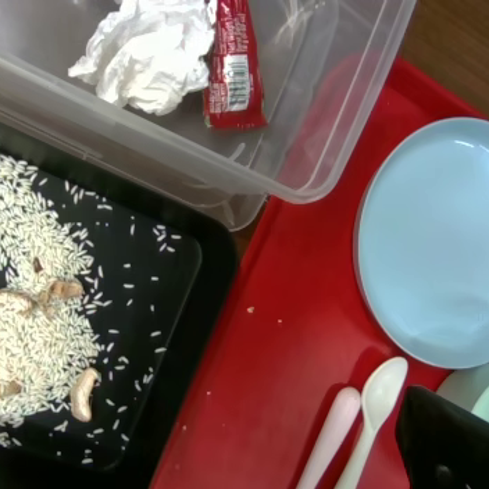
> Give the horizontal offset in the image from the fingertips to the pale blue plate at 457,254.
(A) 21.7 centimetres right
(B) 21.7 centimetres left
(A) 21.7 centimetres right
> In which direction and by how much should the end effector translate sideways to align with the white tissue at 143,64?
(A) 2.2 centimetres right
(B) 2.2 centimetres left
(B) 2.2 centimetres left
> Tell me the distance from the camera to the red-and-white wrapper at 232,92.
(A) 49.4 centimetres
(B) 88.1 centimetres
(C) 27.8 centimetres
(C) 27.8 centimetres
> How far ahead of the fingertips is the white tissue at 143,64, measured along the gripper's pointing direction?
(A) 10.3 centimetres
(B) 5.0 centimetres
(C) 2.5 centimetres
(D) 20.9 centimetres
(D) 20.9 centimetres
> Along the direction of approach, how far does the pale blue plate at 457,254 lie ahead of the tips?
(A) 24.6 centimetres
(B) 14.5 centimetres
(A) 24.6 centimetres
> lateral/vertical alignment correction for the red-and-white wrapper at 232,92
(A) 3.1 centimetres left and 3.8 centimetres up
(B) 3.1 centimetres right and 3.8 centimetres down
(C) 3.1 centimetres right and 3.8 centimetres up
(D) 3.1 centimetres left and 3.8 centimetres down
(C) 3.1 centimetres right and 3.8 centimetres up
